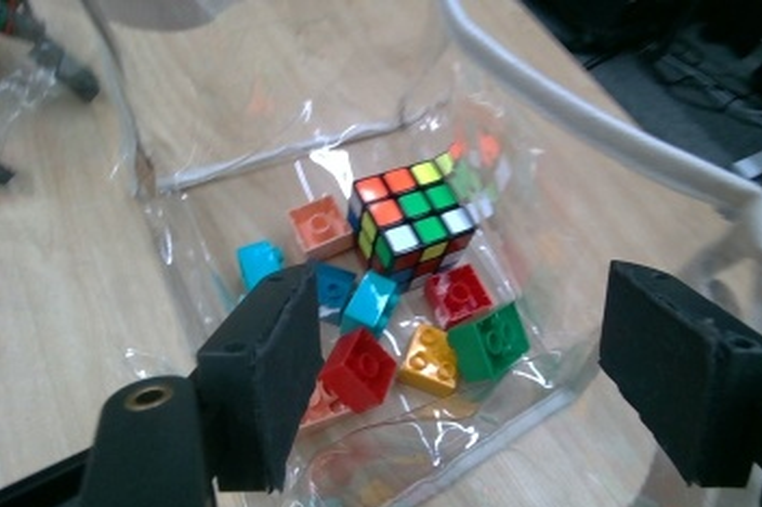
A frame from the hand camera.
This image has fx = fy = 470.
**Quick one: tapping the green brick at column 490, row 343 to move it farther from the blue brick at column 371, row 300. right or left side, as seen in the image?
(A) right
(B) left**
B

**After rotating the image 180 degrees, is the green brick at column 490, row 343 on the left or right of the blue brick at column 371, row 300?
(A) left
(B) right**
A

